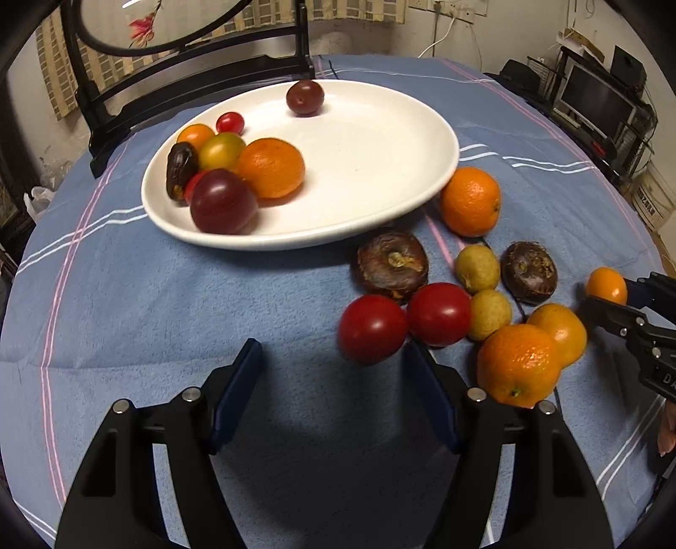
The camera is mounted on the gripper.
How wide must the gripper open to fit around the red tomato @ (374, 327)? Approximately 0.028 metres
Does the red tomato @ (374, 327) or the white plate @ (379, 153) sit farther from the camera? The white plate
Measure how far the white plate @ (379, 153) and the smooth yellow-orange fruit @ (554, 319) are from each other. Approximately 0.176 metres
